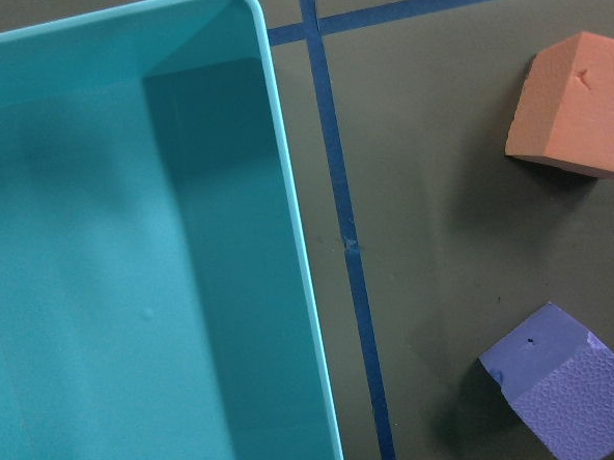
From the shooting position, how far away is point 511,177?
0.994 ft

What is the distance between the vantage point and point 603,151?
0.241 metres

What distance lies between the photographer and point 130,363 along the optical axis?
1.101 ft

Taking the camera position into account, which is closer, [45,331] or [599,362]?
[599,362]

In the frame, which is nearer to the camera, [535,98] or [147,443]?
[535,98]

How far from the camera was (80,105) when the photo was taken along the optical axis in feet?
0.993

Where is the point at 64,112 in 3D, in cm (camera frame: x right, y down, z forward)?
(-15.4, -7.5, 30.4)

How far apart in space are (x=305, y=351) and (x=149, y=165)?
0.162m

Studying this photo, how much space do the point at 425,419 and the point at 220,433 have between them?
14.5 cm

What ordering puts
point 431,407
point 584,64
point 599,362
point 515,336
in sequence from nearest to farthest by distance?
point 584,64, point 599,362, point 515,336, point 431,407

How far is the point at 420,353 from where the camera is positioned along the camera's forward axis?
12.90 inches

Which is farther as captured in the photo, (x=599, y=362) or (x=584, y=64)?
(x=599, y=362)

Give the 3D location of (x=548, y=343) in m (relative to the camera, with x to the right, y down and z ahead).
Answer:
(0.143, 0.067, 0.287)

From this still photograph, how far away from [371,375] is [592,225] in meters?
0.173

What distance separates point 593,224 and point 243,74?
240 millimetres

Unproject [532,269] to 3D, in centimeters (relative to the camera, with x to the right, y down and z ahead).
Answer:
(14.6, 2.6, 31.4)

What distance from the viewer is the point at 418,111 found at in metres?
0.298

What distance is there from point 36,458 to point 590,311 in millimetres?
405

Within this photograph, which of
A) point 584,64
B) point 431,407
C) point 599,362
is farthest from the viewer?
point 431,407

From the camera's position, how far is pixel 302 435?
34.1cm

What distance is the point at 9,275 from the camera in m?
0.326

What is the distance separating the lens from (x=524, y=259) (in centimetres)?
31.2

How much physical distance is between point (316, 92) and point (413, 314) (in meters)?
0.158
